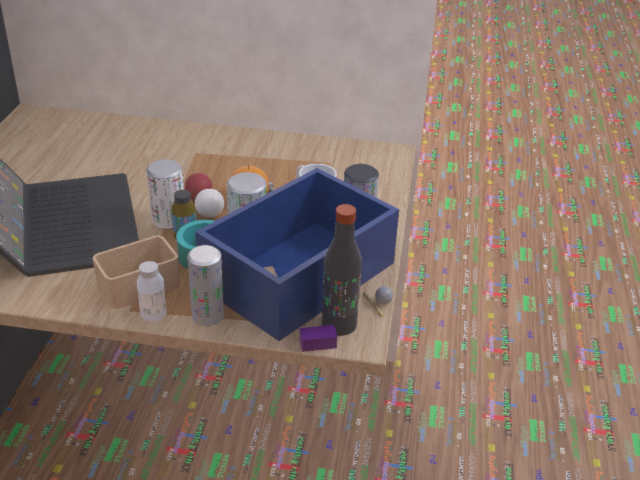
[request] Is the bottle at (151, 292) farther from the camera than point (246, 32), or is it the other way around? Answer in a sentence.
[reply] Of the bottle at (151, 292) and point (246, 32), the more distant from the viewpoint is point (246, 32).
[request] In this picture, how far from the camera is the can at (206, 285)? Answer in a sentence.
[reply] Relative to the camera, the can at (206, 285) sits at a depth of 4.4 feet.
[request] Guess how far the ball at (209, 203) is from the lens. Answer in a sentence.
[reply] In this image, the depth of the ball at (209, 203) is roughly 5.4 feet.
